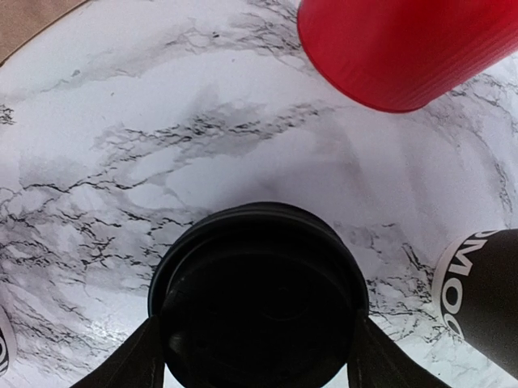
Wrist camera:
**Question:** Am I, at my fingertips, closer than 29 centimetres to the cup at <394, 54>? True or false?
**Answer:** true

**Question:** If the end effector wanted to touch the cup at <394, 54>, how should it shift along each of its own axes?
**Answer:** right by 5.8 centimetres; up by 9.7 centimetres; forward by 4.9 centimetres

